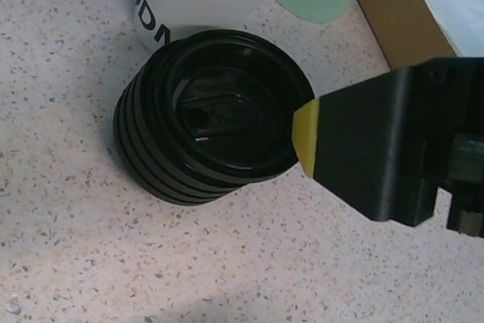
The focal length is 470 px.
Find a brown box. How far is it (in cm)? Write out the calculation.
Location: (408, 31)
Edge pixels: (376, 36), (428, 7)
Span in the image = sqrt((428 - 376)^2 + (36 - 7)^2) = 60 px
Actual span: about 5.2 cm
Depth = focal length * actual span / span in the image = 470 * 5.2 / 60 = 40.7 cm
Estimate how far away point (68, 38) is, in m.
0.303
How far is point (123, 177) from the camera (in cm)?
28.7
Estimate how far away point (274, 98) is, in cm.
27.4
